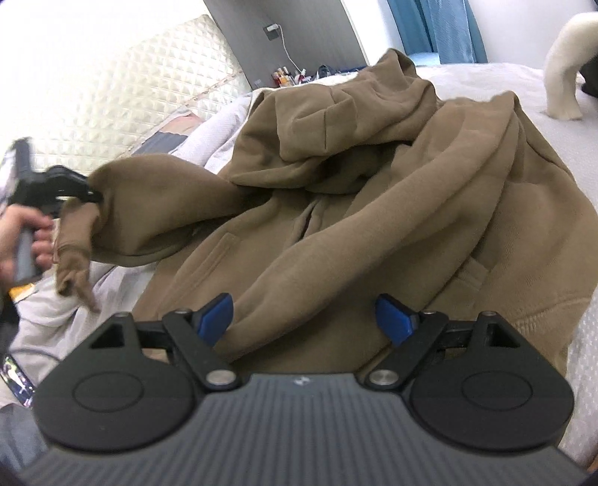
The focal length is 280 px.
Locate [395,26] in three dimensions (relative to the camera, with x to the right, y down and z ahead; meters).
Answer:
(0.710, -1.638, 1.614)

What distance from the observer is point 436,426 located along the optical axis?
42 mm

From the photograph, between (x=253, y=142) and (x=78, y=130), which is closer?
(x=253, y=142)

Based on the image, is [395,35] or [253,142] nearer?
[253,142]

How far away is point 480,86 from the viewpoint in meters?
0.430

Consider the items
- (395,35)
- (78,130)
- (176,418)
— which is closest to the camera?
(176,418)

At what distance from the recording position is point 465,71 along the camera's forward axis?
1.642ft

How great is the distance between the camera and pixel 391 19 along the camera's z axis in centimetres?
157.8

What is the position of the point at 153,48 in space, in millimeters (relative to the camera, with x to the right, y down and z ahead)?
(-643, -810, 861)

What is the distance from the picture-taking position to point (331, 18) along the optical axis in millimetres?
1131

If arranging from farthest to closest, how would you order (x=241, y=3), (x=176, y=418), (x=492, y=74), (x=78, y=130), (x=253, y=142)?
(x=241, y=3)
(x=78, y=130)
(x=492, y=74)
(x=253, y=142)
(x=176, y=418)

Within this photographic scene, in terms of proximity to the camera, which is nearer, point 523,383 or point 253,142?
point 523,383

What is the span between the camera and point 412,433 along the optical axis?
4.3 centimetres

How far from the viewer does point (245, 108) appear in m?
0.856

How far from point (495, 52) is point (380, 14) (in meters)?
0.910

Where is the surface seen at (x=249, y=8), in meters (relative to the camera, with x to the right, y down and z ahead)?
(-0.325, -1.359, 1.216)

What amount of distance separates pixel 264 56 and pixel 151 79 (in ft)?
2.486

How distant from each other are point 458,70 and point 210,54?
1.100 metres

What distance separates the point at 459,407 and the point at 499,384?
0.53 inches

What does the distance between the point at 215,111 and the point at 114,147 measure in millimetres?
498

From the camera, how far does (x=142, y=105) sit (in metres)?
0.874

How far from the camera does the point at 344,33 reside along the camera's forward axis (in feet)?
3.853

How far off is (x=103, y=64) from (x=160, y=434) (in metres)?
1.253
